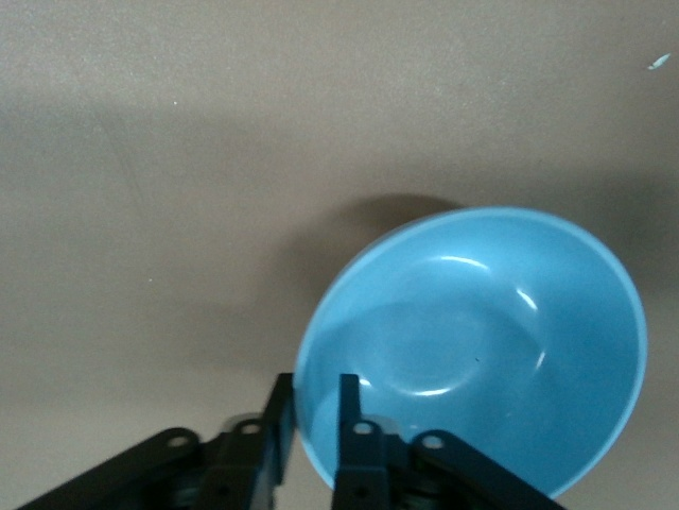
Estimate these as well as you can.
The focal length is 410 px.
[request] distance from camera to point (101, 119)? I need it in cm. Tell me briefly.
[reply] Approximately 16.3cm.
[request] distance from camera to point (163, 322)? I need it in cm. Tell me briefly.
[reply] Looks like 19.3cm.
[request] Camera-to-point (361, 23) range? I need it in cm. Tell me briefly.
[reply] Roughly 15.7cm from the viewpoint.
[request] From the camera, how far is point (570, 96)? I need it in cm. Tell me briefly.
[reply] 16.9cm from the camera.
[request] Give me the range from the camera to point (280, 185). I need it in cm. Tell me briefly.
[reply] Somewhere near 17.5cm.
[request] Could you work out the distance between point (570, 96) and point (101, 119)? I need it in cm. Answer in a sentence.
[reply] It's about 19.1cm.
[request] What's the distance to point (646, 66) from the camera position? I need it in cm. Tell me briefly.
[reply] Estimated at 16.7cm.
